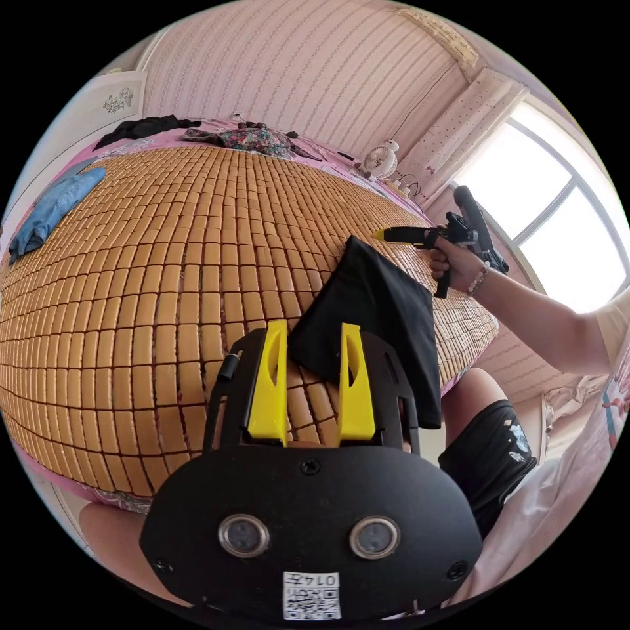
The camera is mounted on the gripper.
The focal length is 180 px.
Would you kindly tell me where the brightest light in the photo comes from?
The window on the right
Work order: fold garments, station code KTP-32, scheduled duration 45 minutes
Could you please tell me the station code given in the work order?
The station code in the work order is KTP-32.
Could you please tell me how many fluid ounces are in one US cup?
8 US fluid ounces
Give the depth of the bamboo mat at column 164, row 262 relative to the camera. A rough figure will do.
It's 7 in away.
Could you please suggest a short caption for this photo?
Handheld grippers working over a bed
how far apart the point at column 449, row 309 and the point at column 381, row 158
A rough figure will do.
Looks like 42 in.
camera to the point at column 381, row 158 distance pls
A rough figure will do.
I'd say 34 in.
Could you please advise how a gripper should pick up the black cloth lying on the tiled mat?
Gently pinch a loose edge or corner of the cloth and lift it slowly so that it doesn't drag the mat.
